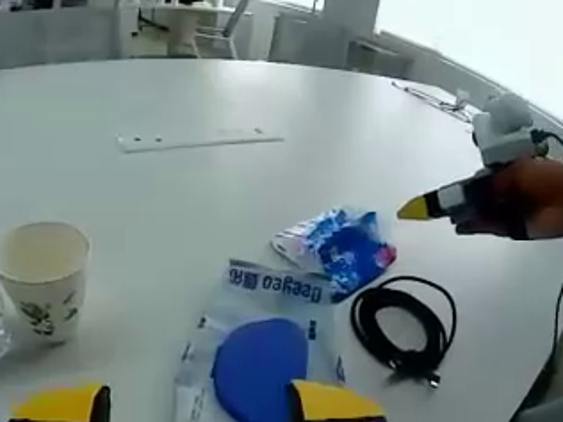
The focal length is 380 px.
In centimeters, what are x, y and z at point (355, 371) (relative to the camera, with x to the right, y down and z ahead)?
(7.0, 13.7, 30.4)

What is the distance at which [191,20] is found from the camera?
3401mm

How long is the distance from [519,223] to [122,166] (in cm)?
49.1

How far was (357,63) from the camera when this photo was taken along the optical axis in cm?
235.9

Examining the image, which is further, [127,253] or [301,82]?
[301,82]

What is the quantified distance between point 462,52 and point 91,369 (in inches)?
110.45

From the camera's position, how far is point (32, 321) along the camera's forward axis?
220 mm

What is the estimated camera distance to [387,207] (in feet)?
1.868

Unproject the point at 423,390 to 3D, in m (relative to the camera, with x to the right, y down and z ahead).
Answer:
(0.138, 0.159, 0.300)

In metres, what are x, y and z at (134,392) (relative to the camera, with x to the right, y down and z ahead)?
(-0.101, 0.132, 0.233)

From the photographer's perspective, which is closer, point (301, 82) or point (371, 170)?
point (371, 170)

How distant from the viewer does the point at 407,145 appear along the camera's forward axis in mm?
867

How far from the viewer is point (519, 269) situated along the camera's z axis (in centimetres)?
53.0

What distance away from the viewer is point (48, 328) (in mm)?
227

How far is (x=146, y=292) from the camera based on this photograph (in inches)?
12.37

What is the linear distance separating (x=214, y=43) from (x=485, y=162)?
9.879 ft

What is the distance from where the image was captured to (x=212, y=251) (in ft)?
1.264

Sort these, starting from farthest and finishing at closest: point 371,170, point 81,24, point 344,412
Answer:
point 81,24
point 371,170
point 344,412

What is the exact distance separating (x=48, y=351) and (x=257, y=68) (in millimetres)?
1094

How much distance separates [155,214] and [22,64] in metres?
0.901

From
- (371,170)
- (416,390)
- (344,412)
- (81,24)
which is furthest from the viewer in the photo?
(81,24)

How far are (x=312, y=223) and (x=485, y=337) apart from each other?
0.856 ft

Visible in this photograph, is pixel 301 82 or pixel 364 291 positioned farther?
pixel 301 82
